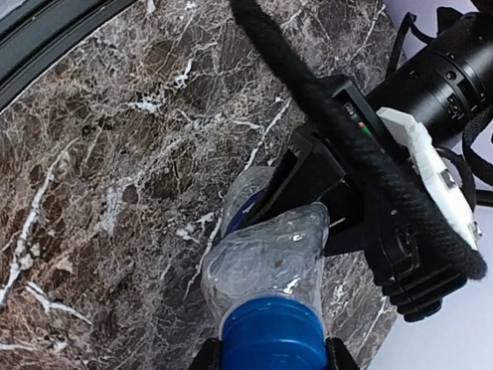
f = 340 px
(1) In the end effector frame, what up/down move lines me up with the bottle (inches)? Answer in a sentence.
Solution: The up/down offset of the bottle from the tool axis, in the gripper's frame, is 0.6 inches up.
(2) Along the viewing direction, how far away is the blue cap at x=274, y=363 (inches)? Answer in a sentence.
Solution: Measured from the camera, the blue cap at x=274, y=363 is 3.2 inches away.
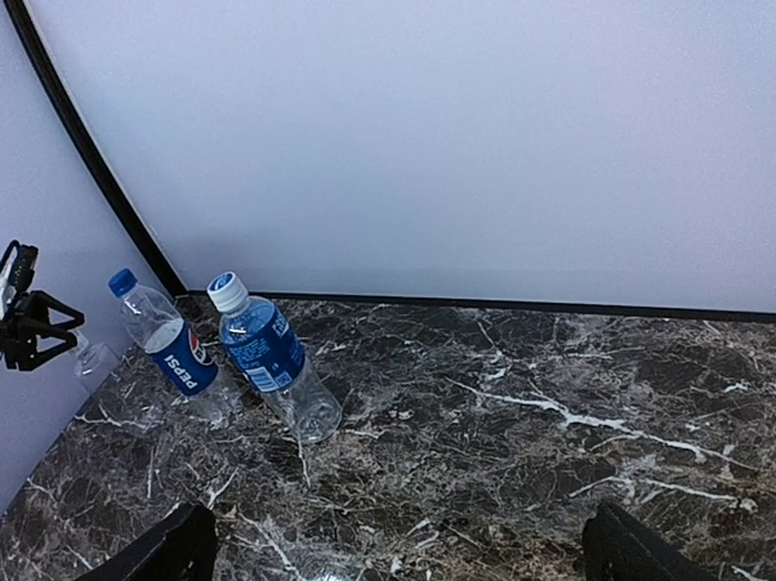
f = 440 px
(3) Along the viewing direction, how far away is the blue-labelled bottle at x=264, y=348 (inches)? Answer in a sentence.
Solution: Measured from the camera, the blue-labelled bottle at x=264, y=348 is 15.0 inches away.
